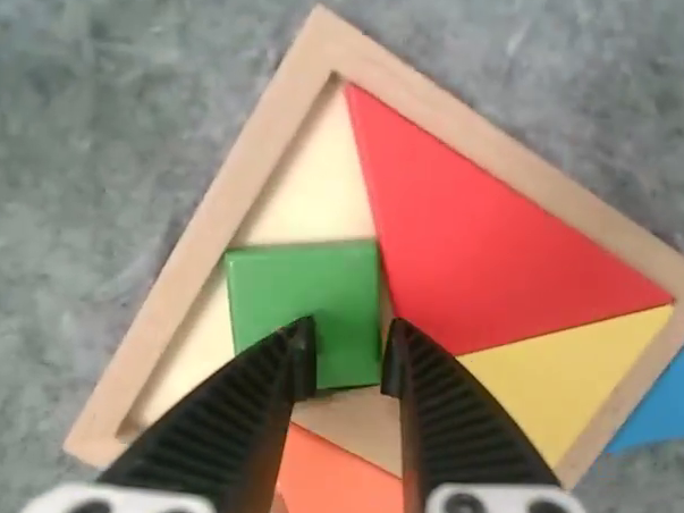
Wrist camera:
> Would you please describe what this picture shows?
A black two-fingered gripper is at a green square block over a wooden puzzle tray with red, yellow and orange pieces, on a mottled grey surface with part of a blue piece at the right edge.
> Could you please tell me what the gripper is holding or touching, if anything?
A green square block
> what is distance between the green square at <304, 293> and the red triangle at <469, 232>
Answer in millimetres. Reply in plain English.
42 millimeters
